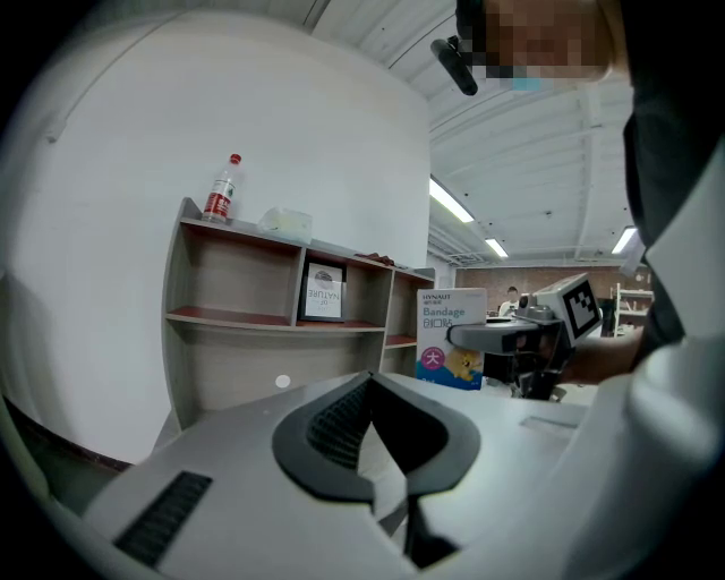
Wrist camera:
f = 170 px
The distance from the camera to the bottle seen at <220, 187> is 33.2 centimeters.
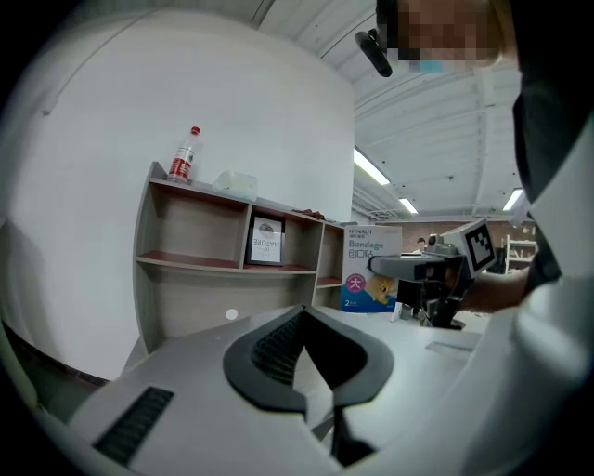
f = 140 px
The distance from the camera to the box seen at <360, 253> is 20.0 centimeters.
